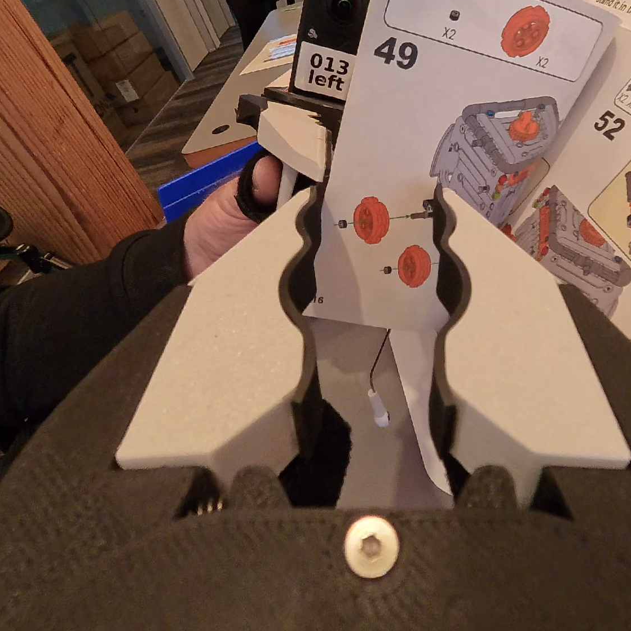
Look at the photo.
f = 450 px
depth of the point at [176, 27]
422.3 centimetres
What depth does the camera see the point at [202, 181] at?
57.8 centimetres
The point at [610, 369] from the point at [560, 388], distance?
1.0 centimetres
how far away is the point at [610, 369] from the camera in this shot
7.2 centimetres
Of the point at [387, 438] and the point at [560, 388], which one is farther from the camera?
the point at [387, 438]
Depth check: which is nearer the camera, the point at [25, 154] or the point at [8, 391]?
the point at [8, 391]
